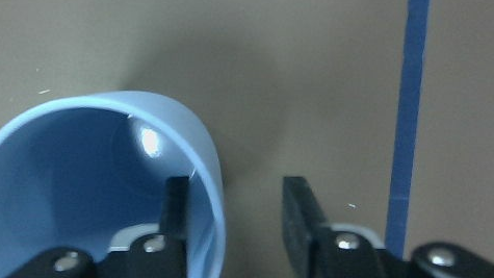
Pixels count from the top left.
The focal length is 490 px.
Question: How far does the arm still need to advance before the fingertips are even with the pale blue-white cup?
Answer: For the fingertips to be even with the pale blue-white cup, the arm must advance 50mm.

Question: side-to-side offset of the pale blue-white cup from fingertips
Answer: Relative to the jaws, the side-to-side position of the pale blue-white cup is 69mm to the left.

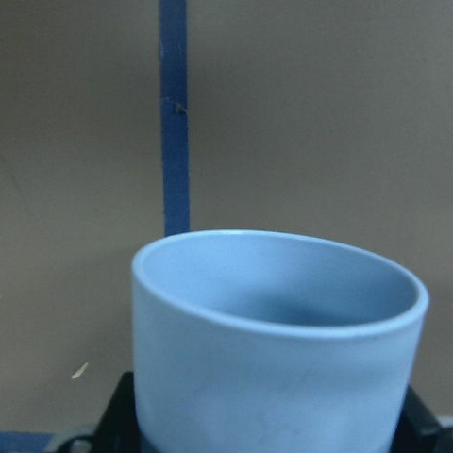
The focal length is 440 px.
Question: side-to-side offset of the pale blue-white cup from fingertips
Answer: Relative to the jaws, the side-to-side position of the pale blue-white cup is 3mm to the right.

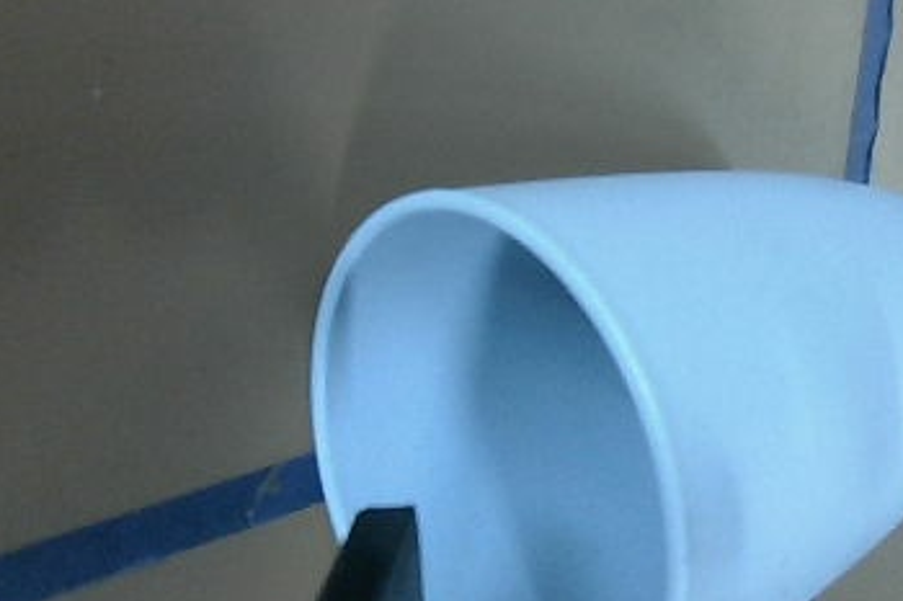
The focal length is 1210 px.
Question: side-to-side offset of the pale blue-white cup from fingertips
Answer: Relative to the jaws, the side-to-side position of the pale blue-white cup is 7mm to the left.

